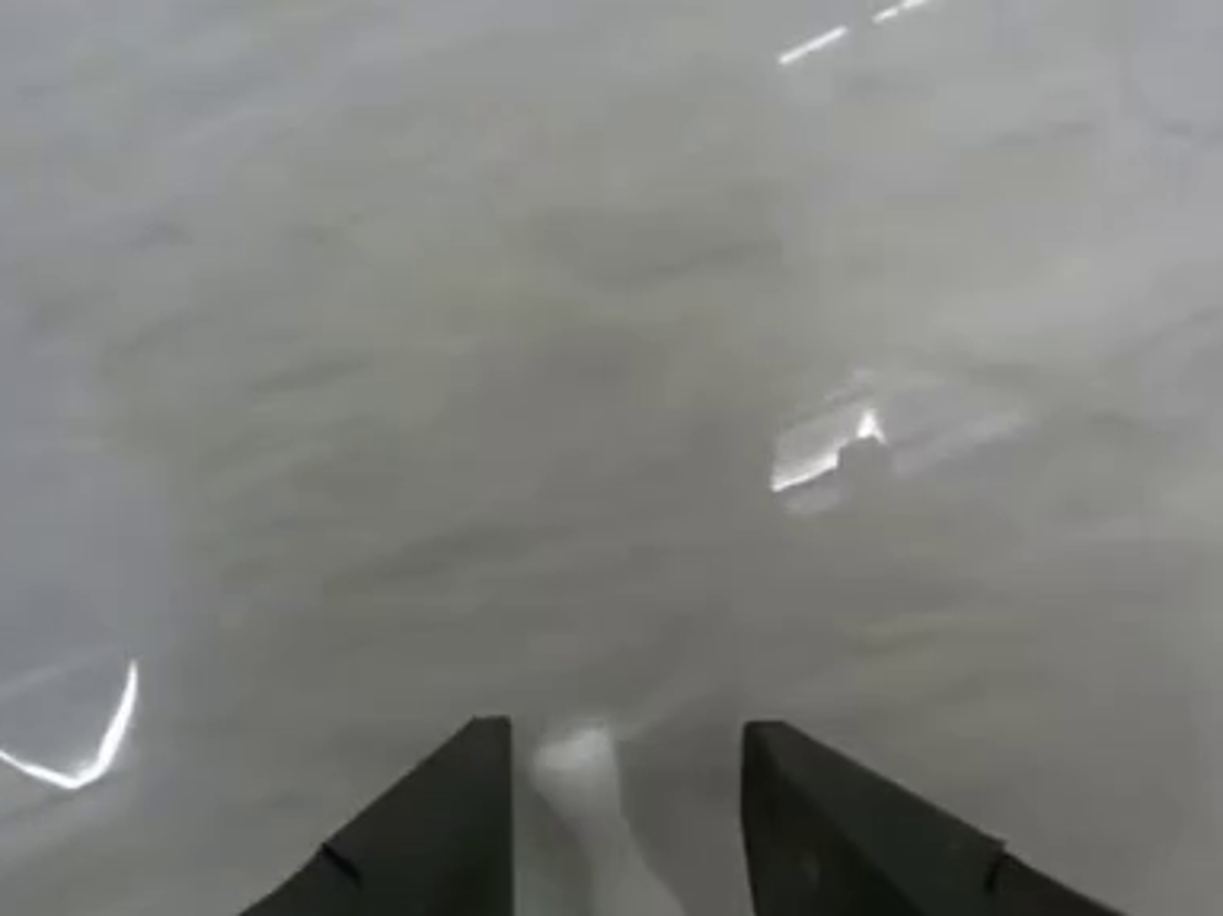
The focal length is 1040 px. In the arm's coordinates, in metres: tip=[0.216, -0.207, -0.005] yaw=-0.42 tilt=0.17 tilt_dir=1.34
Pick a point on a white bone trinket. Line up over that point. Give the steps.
White bone trinket: at (592, 860)
Going straight down, the gripper lands at: (631, 760)
Offset right in the picture ≈ -0.005 m
Offset up in the picture ≈ -0.011 m
Picture right, in the arm's axes = (cos(yaw), sin(yaw)) = (cos(-0.42), sin(-0.42)) = (0.913, -0.408)
Picture up, in the arm's axes = (-sin(yaw), cos(yaw)) = (0.408, 0.913)
Move = offset right × picture right + offset up × picture up = -0.005 × (0.913, -0.408) + (-0.011) × (0.408, 0.913) = (-0.009, -0.008) m
Target = tip + move = (0.216, -0.207) + (-0.009, -0.008) = (0.207, -0.215) m
Length of the move = √((-0.009)² + (-0.008)²) = 0.012 m
Lined up before moving (within 0.02 m)? 0.012 < 0.02, so yes
